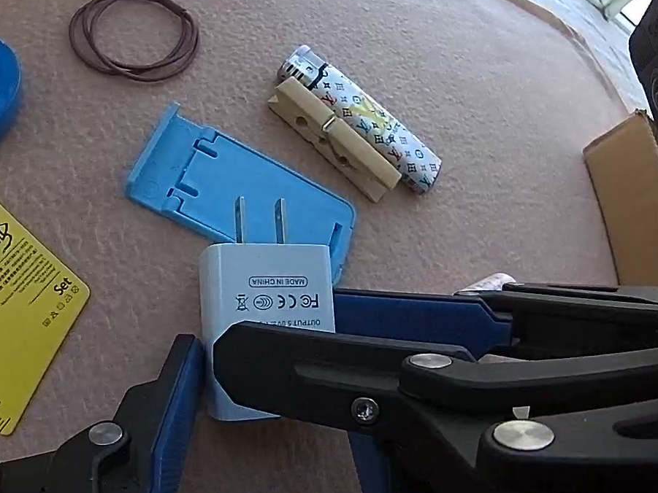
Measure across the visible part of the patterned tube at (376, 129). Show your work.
Actual size: about 8.1 cm
Edges: (288, 57), (436, 179)
Apparent size = sqrt((436 - 288)^2 + (179 - 57)^2) = 192 px
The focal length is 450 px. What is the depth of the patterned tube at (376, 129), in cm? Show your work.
Depth = focal length * actual size / apparent size = 450 * 8.1 / 192 = 19.0 cm
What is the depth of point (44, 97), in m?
0.139
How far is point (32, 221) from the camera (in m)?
0.123
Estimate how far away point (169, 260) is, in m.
0.136
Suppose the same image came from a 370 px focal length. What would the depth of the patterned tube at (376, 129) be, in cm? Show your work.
Depth = focal length * actual size / apparent size = 370 * 8.1 / 192 = 15.6 cm
